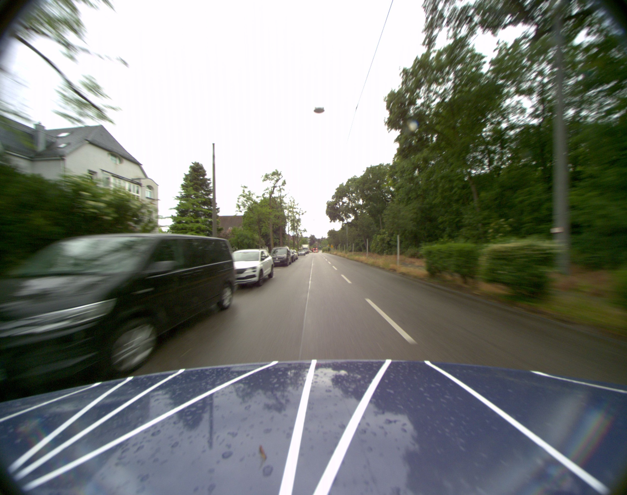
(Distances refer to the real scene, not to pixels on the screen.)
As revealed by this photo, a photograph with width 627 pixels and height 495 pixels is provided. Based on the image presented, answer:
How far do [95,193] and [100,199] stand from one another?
986 millimetres

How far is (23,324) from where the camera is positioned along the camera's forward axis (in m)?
2.16

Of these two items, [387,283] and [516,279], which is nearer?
[516,279]

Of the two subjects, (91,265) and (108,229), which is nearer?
(91,265)

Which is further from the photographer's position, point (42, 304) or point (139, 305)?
point (139, 305)

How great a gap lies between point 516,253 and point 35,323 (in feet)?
26.7

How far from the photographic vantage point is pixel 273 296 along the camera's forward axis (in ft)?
25.7

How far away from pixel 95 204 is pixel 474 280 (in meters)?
13.7

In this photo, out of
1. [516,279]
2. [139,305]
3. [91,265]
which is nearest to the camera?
[139,305]

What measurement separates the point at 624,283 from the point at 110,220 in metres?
13.5

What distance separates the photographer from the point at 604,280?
840 cm

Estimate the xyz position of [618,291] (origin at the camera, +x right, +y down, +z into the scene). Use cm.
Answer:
(482, 65, 350)

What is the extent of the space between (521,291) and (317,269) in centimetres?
1221

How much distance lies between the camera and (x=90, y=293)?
8.72ft

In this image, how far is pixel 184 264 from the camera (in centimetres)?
423

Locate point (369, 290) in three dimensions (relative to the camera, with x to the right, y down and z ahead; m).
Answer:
(2.10, 1.55, 8.46)

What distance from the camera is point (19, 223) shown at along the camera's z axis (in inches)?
245

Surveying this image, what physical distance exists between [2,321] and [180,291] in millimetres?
1899

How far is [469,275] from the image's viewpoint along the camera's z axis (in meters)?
7.09

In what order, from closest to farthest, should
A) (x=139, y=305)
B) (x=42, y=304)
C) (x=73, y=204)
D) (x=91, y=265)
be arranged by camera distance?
(x=42, y=304)
(x=139, y=305)
(x=91, y=265)
(x=73, y=204)

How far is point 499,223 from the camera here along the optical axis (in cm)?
1454

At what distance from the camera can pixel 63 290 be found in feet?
8.79

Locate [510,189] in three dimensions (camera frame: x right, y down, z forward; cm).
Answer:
(1489, -460, 1676)
